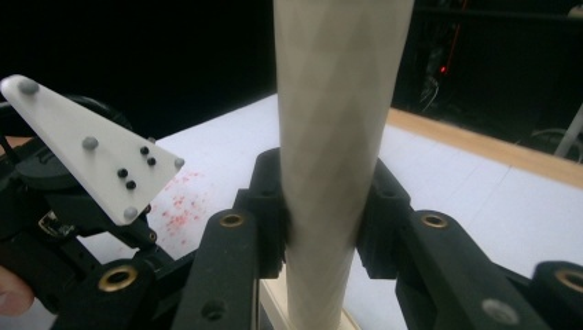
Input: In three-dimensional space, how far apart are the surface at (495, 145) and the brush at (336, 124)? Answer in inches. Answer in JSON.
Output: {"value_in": 18.5}
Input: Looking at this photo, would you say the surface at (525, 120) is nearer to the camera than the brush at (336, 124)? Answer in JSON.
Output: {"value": false}
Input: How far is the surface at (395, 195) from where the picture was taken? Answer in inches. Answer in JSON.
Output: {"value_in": 3.0}
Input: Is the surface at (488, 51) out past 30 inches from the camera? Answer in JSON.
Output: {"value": true}
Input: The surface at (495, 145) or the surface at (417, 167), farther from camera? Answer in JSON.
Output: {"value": "surface at (495, 145)"}
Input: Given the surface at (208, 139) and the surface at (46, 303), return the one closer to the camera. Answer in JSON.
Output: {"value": "surface at (46, 303)"}
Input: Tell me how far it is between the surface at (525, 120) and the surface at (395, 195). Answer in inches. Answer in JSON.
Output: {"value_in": 71.1}
